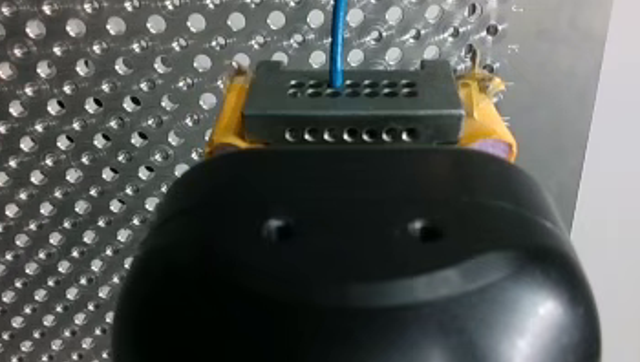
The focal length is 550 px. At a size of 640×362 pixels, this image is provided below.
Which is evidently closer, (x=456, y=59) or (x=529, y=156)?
(x=456, y=59)

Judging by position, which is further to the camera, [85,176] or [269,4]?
[85,176]

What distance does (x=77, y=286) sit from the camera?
0.348 meters

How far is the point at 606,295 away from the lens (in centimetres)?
114.0

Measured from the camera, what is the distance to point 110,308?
35.5 cm

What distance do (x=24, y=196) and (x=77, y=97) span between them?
7.3cm

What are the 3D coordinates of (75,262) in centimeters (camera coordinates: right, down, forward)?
(-15.0, 5.0, 34.0)

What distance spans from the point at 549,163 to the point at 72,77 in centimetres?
27.0

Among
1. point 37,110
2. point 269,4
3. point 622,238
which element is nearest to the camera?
point 269,4

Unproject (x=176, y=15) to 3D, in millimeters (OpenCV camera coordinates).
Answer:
(-72, -83, 280)

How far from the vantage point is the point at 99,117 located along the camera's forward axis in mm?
301

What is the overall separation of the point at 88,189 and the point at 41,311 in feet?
0.323

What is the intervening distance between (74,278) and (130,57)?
14.8cm

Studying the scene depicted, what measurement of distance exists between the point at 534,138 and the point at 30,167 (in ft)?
0.941

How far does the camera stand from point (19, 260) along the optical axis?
13.34 inches

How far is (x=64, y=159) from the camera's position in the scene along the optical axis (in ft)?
1.022

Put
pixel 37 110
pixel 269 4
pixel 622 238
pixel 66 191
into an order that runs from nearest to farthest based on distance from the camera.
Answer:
pixel 269 4
pixel 37 110
pixel 66 191
pixel 622 238

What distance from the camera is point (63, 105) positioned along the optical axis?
30.0 centimetres

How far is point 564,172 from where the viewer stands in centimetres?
32.4

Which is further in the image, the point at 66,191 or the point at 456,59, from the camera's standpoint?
the point at 66,191

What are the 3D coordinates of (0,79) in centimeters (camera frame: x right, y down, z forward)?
(-16.6, -5.3, 29.2)

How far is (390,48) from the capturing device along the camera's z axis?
0.290 meters

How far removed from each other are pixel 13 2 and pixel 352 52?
16.9 centimetres
